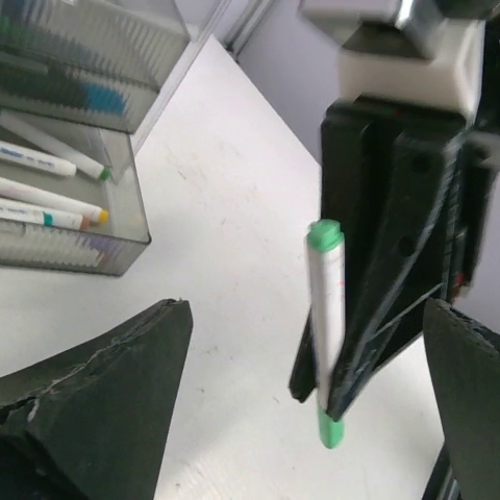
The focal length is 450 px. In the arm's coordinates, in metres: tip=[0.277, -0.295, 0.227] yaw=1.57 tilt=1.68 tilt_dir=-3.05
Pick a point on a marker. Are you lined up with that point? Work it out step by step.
Marker: at (326, 314)
Where the gripper would land if lowered vertically: (74, 495)
Offset right in the picture ≈ 0.022 m
Offset up in the picture ≈ 0.019 m
Picture right, in the arm's axes = (cos(yaw), sin(yaw)) = (cos(1.57), sin(1.57)) = (0.001, 1.000)
Picture up, in the arm's axes = (-sin(yaw), cos(yaw)) = (-1.000, 0.001)
Move = offset right · picture right + offset up · picture up = 0.022 · (0.001, 1.000) + 0.019 · (-1.000, 0.001) = (-0.019, 0.022) m
New position = tip + move = (0.277, -0.295) + (-0.019, 0.022) = (0.258, -0.273) m
Length of the move = √((-0.019)² + 0.022²) = 0.029 m
Lined up (within 0.02 m)? 0.029 ≥ 0.02, so no
